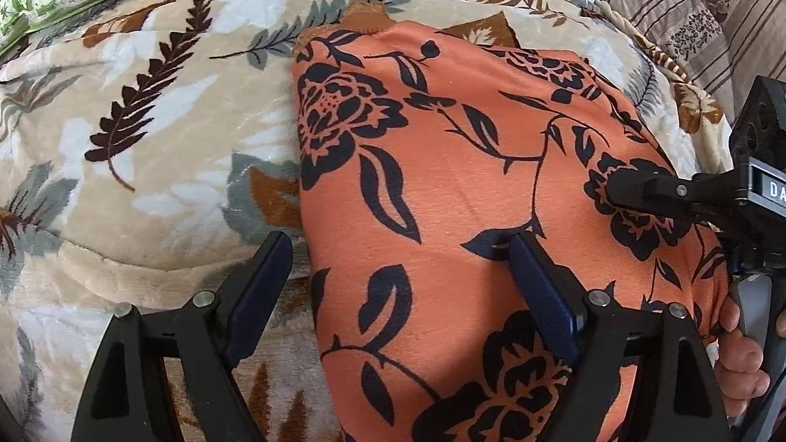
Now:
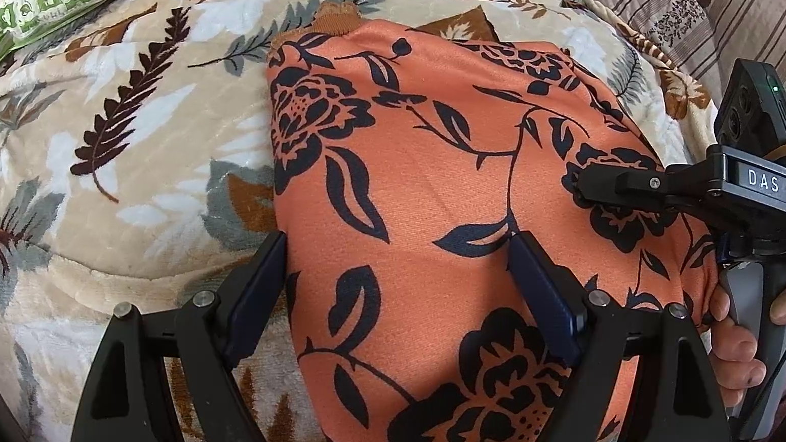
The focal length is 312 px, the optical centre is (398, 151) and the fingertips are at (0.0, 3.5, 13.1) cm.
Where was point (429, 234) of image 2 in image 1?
[458, 237]
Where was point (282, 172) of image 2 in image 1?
[312, 168]
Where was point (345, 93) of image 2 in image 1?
[377, 93]
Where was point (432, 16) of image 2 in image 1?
[455, 20]
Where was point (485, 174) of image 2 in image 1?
[512, 178]
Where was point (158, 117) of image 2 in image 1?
[178, 106]
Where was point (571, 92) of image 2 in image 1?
[593, 101]
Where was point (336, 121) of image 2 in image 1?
[368, 120]
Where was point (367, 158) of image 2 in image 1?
[401, 159]
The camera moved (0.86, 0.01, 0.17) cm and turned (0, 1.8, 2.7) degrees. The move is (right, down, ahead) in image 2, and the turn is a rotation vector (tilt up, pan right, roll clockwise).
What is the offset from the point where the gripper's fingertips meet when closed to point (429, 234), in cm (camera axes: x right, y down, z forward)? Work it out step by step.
Same point in image 1: (458, 237)
Lens distortion: too large to triangulate
Depth by eye ≈ 9.8 cm
Right of the camera = (x - centre x) · depth / focal length = (429 - 398) · 9.8 / 312 = 1.0 cm
Down from the camera = (y - centre y) · depth / focal length = (234 - 151) · 9.8 / 312 = 2.6 cm
From the fingertips = (right, down, depth) - fingertips = (1.0, 2.6, 9.8) - (0.0, 3.5, 13.1) = (1.0, -0.9, -3.3) cm
Is that point where the fingertips would close? maybe
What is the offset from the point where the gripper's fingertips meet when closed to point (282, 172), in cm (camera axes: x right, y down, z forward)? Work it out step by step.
Same point in image 1: (312, 168)
Lens distortion: too large to triangulate
Depth by eye ≈ 11.8 cm
Right of the camera ≈ -4.6 cm
Down from the camera ≈ 0.8 cm
From the fingertips = (right, down, depth) - fingertips = (-4.6, 0.8, 11.8) - (0.0, 3.5, 13.1) = (-4.6, -2.7, -1.3) cm
Is that point where the fingertips would close? no
